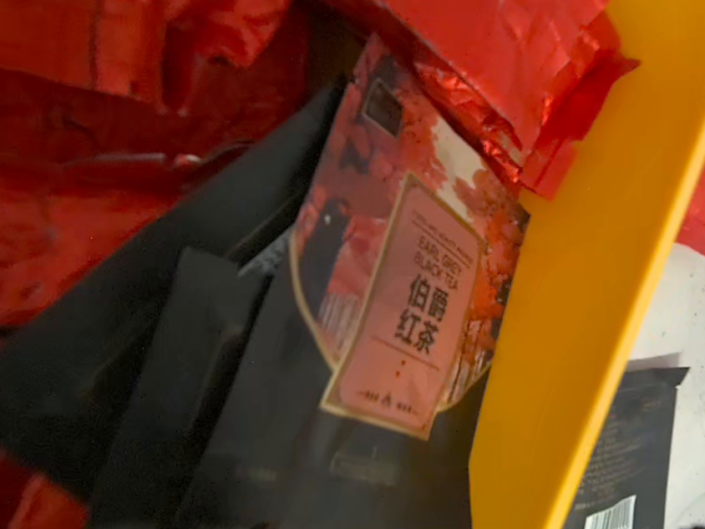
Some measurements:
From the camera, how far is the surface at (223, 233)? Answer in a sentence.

Along the camera's viewing axis, the surface at (223, 233) is 103 mm out.

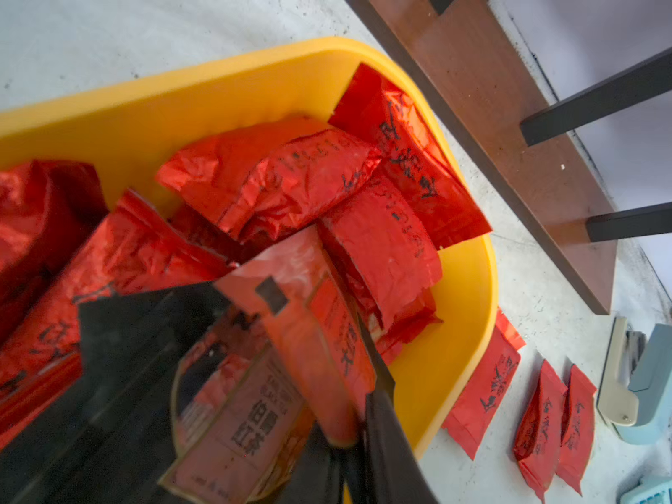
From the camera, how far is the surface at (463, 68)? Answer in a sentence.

Along the camera's viewing axis, the surface at (463, 68) is 251 mm out.

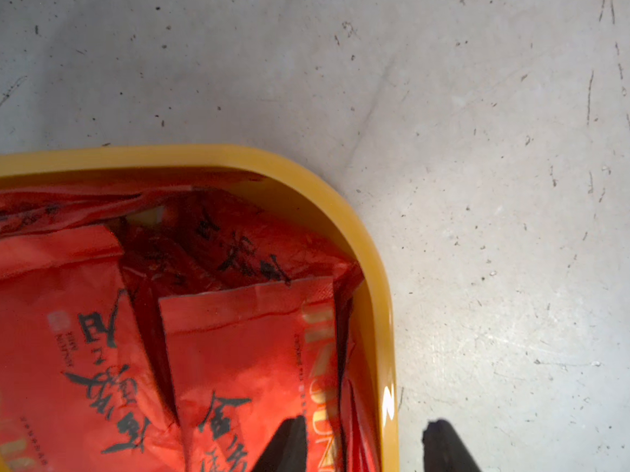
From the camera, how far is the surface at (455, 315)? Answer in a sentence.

Along the camera's viewing axis, the surface at (455, 315) is 167 mm out.

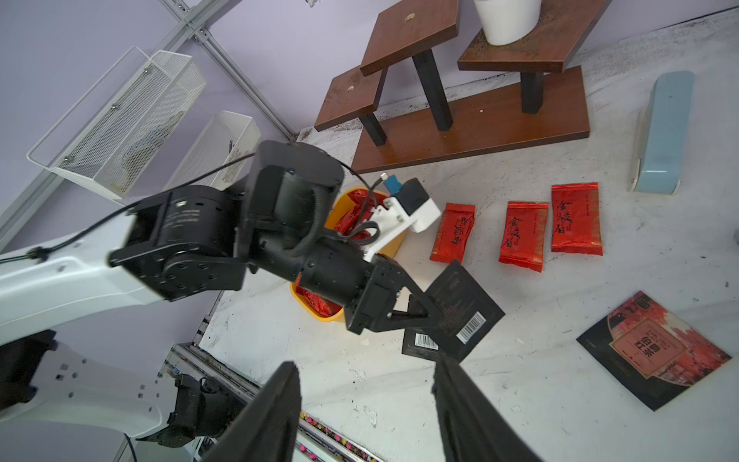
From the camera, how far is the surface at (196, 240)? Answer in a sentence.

Along the camera's viewing axis, the surface at (196, 240) is 190 mm out.

